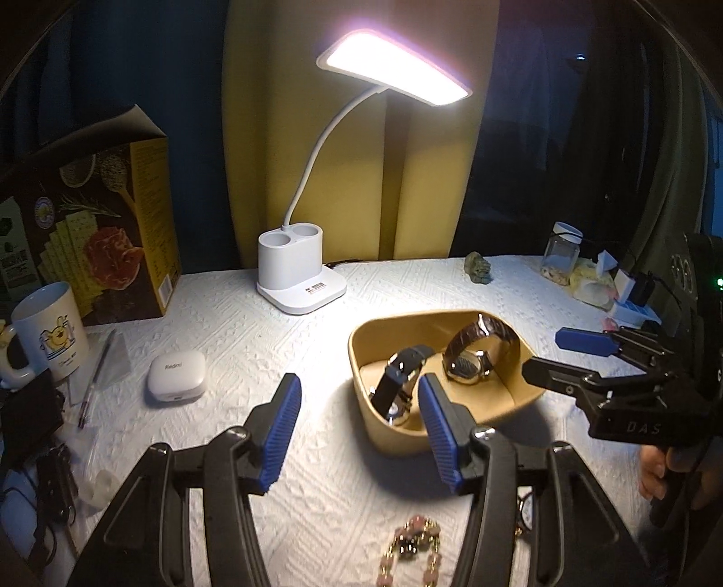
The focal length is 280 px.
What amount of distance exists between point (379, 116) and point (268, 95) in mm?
152

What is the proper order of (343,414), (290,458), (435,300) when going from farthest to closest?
(435,300) → (343,414) → (290,458)

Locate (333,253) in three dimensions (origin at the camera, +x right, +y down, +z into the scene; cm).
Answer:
(-3.8, -8.6, 42.5)

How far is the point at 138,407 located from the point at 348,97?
0.404 m

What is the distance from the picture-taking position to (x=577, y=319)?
360 mm

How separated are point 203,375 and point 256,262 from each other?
0.846ft

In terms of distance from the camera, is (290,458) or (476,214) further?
(476,214)

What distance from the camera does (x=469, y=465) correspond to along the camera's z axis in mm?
66

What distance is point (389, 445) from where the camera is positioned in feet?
0.566

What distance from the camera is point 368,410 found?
16.8 cm

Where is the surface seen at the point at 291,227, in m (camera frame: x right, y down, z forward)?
(-0.088, -0.106, 0.348)

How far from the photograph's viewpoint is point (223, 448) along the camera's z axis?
0.218 feet

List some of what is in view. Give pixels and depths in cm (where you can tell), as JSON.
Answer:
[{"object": "lit white desk lamp", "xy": [298, 280], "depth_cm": 34.7}, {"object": "mug", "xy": [49, 334]}, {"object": "brown-strap watch", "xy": [475, 356], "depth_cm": 26.3}, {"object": "white earbud case", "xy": [174, 377], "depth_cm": 19.5}, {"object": "food box", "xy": [99, 235]}, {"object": "tan tray", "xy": [361, 347], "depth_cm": 23.9}]

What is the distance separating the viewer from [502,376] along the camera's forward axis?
249 mm

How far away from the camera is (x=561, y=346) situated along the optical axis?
0.187 meters

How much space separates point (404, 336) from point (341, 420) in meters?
0.096

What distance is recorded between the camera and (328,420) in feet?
0.698

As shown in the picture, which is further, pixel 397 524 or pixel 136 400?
pixel 136 400
